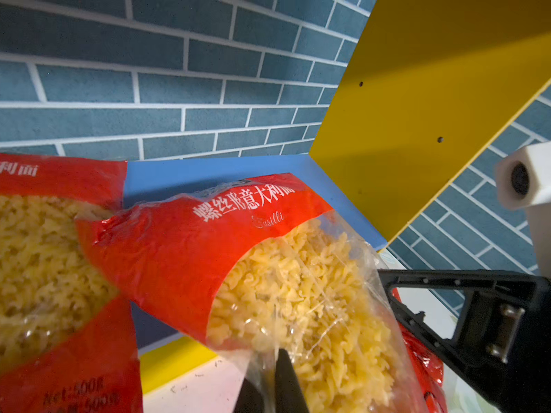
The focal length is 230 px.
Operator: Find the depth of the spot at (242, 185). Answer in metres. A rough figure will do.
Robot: 0.16
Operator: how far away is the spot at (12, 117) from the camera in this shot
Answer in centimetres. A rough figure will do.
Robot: 24
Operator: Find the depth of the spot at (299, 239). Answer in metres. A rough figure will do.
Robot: 0.14
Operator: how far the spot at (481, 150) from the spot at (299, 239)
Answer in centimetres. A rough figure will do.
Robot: 23
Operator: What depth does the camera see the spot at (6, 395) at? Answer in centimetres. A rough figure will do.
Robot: 10
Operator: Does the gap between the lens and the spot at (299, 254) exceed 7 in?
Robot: No
